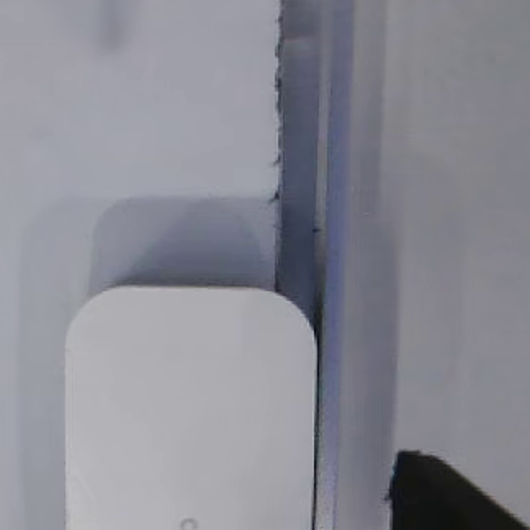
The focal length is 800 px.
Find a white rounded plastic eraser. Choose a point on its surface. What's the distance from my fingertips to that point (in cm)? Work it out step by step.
Where the fingertips would meet: at (177, 508), depth: about 12.1 cm
White rounded plastic eraser: at (190, 381), depth: about 19.5 cm
Forward = object depth - fingertip depth = 19.5 - 12.1 = 7.4 cm
Right of the fingertips: about 0.2 cm
Down from the fingertips: about -1.5 cm
Distance = sqrt(forward^2 + right^2 + down^2) = sqrt(7.4^2 + 0.2^2 + (-1.5)^2) = 7.6 cm
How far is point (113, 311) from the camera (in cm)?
19.3
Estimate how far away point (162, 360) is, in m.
0.19
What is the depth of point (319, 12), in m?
0.21
